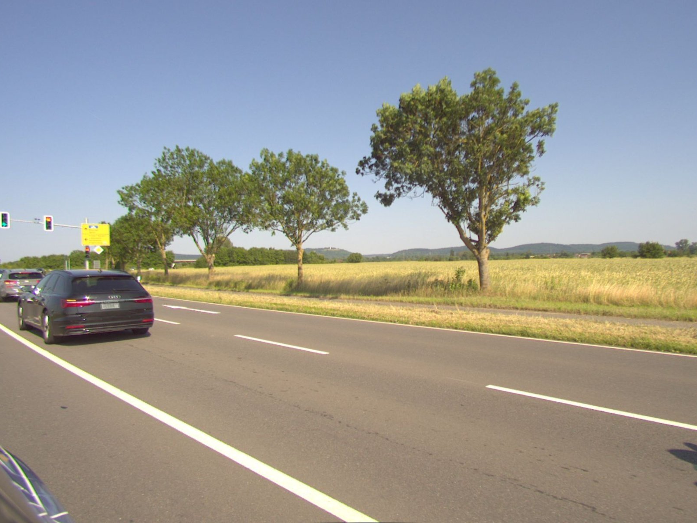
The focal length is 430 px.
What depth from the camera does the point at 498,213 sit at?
18321mm

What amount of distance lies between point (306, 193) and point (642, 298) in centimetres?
1986

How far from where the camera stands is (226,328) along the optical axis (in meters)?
10.8

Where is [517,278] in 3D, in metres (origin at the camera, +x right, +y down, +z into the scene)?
(8.69, 0.86, 21.89)

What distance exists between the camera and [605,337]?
8.38m

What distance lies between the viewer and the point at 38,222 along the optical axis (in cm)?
4074

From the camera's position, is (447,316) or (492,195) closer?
(447,316)

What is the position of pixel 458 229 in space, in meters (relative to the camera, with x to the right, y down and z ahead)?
(4.98, -1.39, 19.51)

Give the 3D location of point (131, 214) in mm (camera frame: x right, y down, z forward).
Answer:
(-25975, -5453, 53356)

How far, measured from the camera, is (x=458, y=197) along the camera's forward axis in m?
18.3

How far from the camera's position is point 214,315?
13.9 m

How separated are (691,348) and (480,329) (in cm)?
401

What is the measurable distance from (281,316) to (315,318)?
1374 mm

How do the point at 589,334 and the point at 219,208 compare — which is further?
the point at 219,208

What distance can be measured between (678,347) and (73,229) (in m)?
47.6

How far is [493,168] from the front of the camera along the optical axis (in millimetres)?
19030

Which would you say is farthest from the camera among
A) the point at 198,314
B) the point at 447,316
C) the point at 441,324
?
the point at 198,314

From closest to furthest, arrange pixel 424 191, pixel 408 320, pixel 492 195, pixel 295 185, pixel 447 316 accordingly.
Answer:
pixel 408 320
pixel 447 316
pixel 492 195
pixel 424 191
pixel 295 185

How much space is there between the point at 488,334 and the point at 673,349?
3393 mm

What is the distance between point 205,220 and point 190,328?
30738 mm

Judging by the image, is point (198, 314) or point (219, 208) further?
point (219, 208)

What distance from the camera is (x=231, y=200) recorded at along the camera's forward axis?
37846 mm

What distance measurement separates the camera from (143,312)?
28.2ft
